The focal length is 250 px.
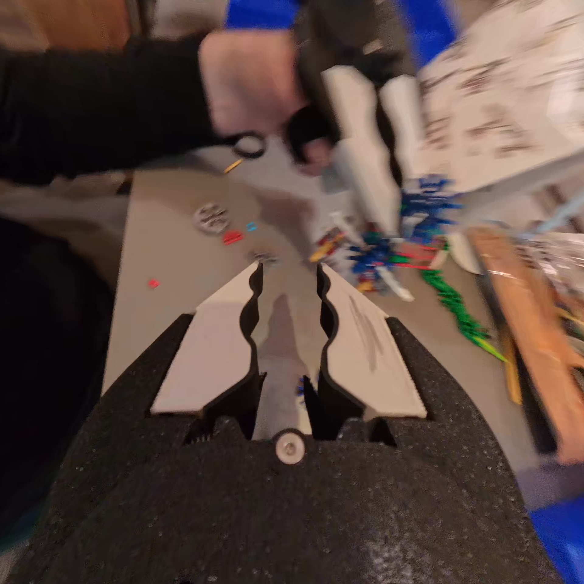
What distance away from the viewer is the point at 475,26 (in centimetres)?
22.7

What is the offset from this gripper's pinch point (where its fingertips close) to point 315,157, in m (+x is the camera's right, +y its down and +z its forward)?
(0.015, -0.075, 0.012)

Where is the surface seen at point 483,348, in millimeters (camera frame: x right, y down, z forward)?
(204, 60, 261)

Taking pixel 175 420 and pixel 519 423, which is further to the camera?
pixel 519 423

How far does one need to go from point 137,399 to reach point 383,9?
0.24 meters

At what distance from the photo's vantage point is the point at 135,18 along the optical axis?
38.0 cm

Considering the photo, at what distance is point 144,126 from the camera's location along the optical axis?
0.786ft

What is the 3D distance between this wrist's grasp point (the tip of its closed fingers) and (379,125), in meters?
0.11

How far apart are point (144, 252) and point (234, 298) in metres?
0.20

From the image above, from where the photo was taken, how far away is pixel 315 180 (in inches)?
12.60

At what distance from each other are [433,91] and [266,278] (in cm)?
23.7

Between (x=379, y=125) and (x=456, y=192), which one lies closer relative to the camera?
(x=379, y=125)

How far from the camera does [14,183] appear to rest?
0.26 metres

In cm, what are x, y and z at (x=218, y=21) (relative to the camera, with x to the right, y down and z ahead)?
(-12.8, -47.3, 42.8)

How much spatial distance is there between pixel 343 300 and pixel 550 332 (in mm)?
293

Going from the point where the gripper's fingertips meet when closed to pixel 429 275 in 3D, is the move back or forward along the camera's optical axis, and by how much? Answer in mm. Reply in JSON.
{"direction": "forward", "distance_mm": 129}

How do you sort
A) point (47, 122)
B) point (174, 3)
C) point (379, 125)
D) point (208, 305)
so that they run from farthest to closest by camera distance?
point (174, 3), point (47, 122), point (379, 125), point (208, 305)

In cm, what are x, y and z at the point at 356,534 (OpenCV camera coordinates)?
(1.1, 4.0, 4.1)

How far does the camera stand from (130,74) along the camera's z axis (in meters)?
0.22

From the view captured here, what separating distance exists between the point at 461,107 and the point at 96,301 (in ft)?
1.51

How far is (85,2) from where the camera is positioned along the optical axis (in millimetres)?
499

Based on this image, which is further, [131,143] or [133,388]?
[131,143]

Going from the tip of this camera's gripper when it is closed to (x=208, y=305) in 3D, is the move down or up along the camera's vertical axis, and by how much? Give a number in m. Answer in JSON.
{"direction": "down", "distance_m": 0.020}

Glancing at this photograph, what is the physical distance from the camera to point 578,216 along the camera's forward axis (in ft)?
1.19

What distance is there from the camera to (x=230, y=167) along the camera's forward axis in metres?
0.30

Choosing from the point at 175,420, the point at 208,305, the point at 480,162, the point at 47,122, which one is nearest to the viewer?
the point at 175,420

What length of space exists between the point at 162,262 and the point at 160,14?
18.59 inches
